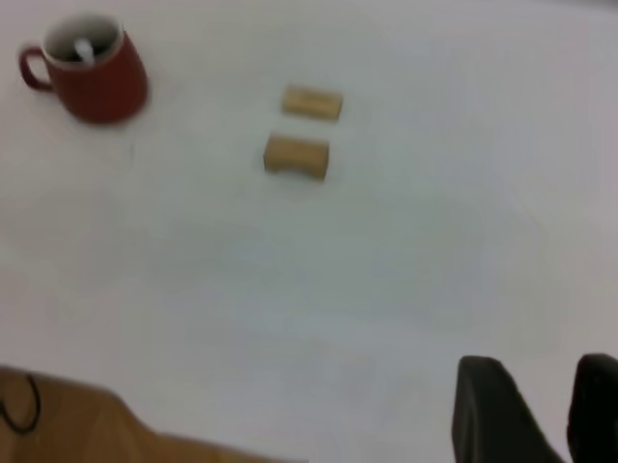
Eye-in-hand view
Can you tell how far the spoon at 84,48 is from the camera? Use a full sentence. Seen from the camera, the spoon at 84,48 lies at a depth of 59.8 centimeters.
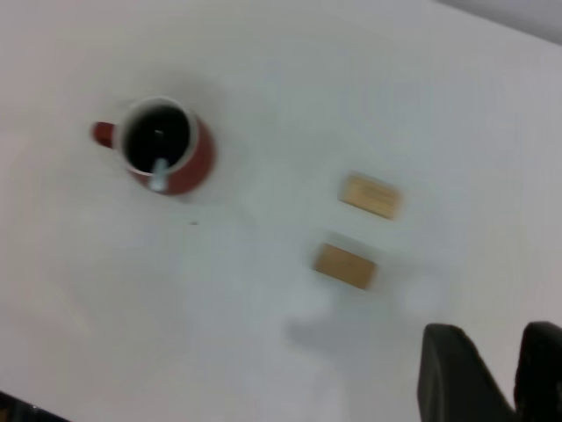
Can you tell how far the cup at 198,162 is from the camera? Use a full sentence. Seen from the camera, the cup at 198,162 lies at a depth of 56.1 centimeters.
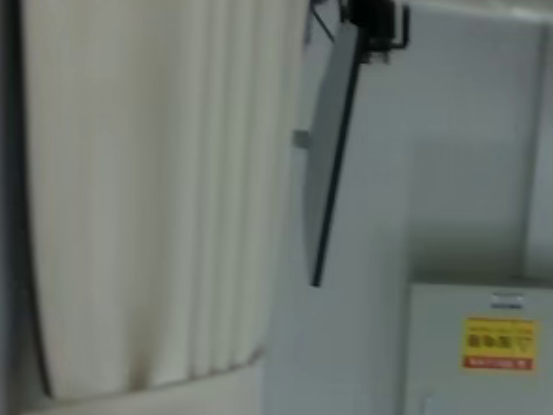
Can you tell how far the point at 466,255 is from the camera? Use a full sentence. Seen from the camera, the point at 466,255 lies at a depth of 294.2 centimeters.
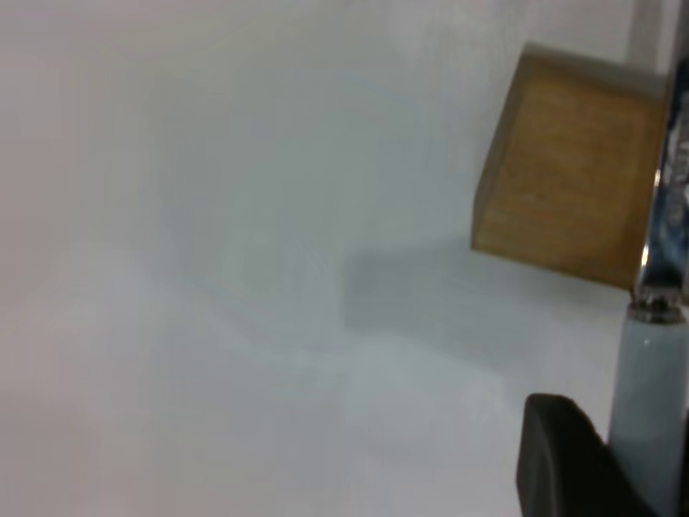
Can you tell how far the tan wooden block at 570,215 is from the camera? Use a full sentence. Seen from the camera, the tan wooden block at 570,215 lies at a depth of 12.4 centimeters.
